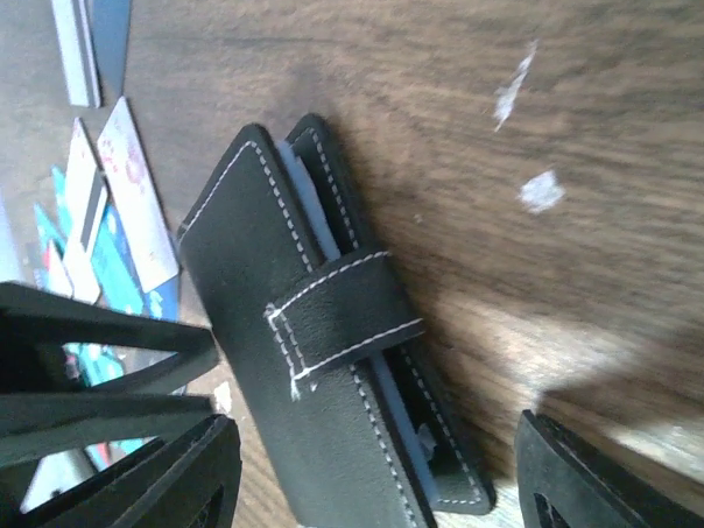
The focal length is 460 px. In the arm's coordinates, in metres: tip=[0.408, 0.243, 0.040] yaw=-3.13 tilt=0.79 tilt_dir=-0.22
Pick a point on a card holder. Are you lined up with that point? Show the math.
Card holder: pixel (317, 325)
Spot straight below the gripper: (388, 434)
Error right in the picture ≈ -0.020 m
Error up in the picture ≈ 0.020 m
Picture right, in the arm's axes = (cos(yaw), sin(yaw)) = (cos(-3.13), sin(-3.13)) = (-1.000, -0.012)
Picture up, in the arm's axes = (-sin(yaw), cos(yaw)) = (0.012, -1.000)
Move = error right × picture right + error up × picture up = -0.020 × (-1.000, -0.012) + 0.020 × (0.012, -1.000) = (0.020, -0.020) m
Target = tip + move = (0.408, 0.243) + (0.020, -0.020) = (0.428, 0.223) m
Length of the move = √(0.020² + (-0.020)²) = 0.028 m
Lined up (within 0.02 m)? 0.028 ≥ 0.02, so no
